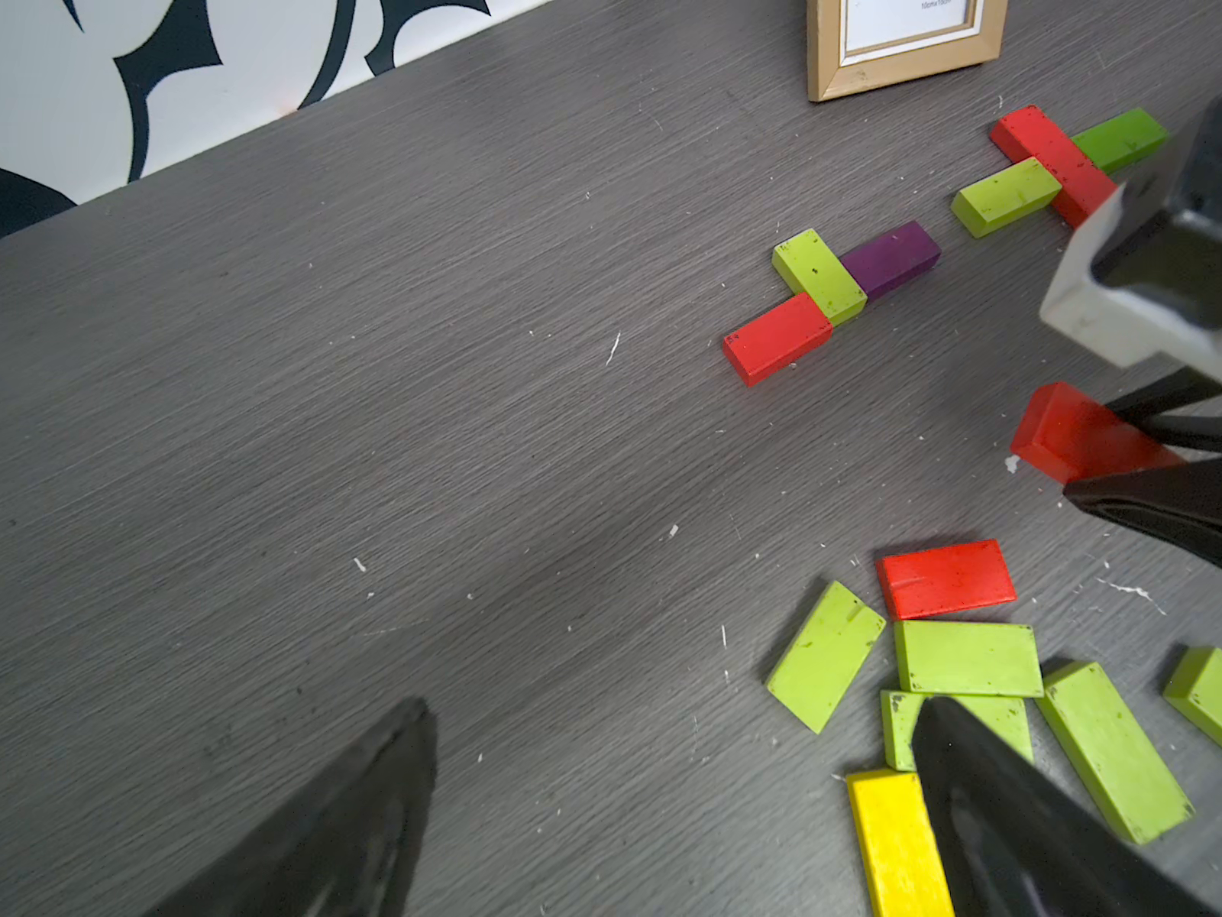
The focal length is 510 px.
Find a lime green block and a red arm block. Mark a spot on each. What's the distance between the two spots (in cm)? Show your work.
Lime green block: at (1123, 772), depth ≈ 22.0 cm
Red arm block: at (1073, 437), depth ≈ 20.0 cm
Offset across the image ≈ 14.0 cm
Depth offset = 22.0 − 20.0 = 2.0 cm
Straight-line distance = √(offset across the image² + depth offset²) = √(14.0² + 2.0²) = 14.1 cm
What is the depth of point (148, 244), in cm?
39.4
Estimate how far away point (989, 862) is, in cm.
7.8
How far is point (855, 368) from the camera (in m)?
0.311
